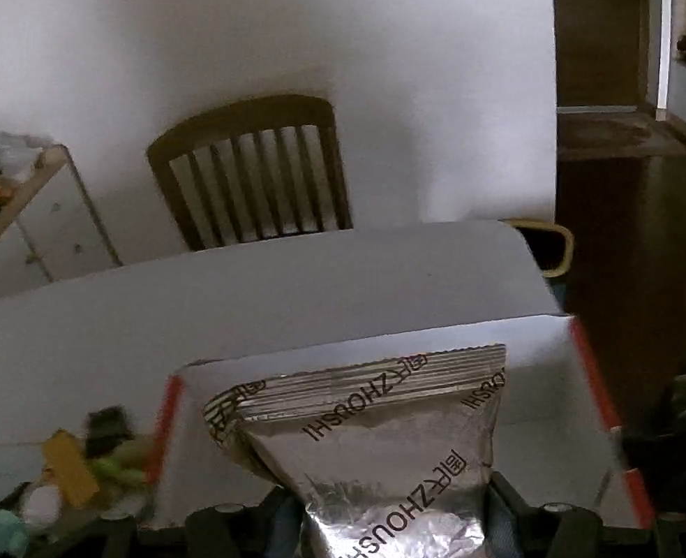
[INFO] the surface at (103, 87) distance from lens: 1.15m.
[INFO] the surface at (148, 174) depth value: 1.31m.
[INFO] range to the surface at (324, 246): 0.62m.
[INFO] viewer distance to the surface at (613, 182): 2.03m.
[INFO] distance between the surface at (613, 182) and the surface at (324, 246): 1.89m.
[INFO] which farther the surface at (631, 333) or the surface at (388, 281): The surface at (631, 333).
